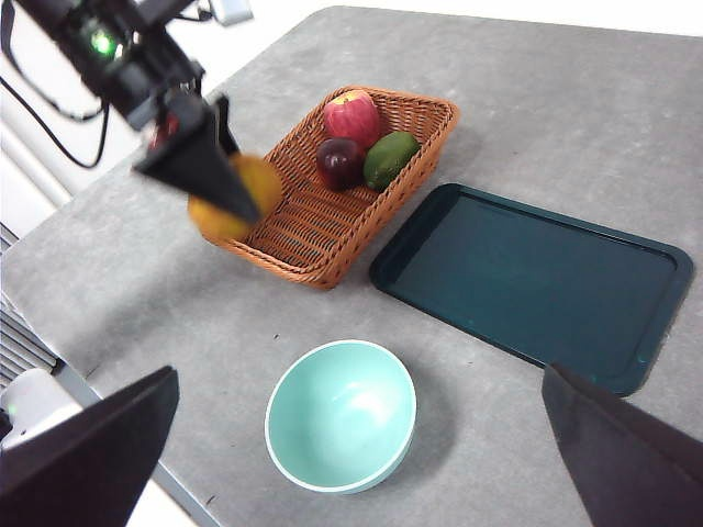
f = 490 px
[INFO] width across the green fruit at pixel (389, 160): 5 cm.
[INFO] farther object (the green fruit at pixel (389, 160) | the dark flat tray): The green fruit.
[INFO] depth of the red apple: 60 cm.
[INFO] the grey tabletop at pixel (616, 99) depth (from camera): 61 cm.
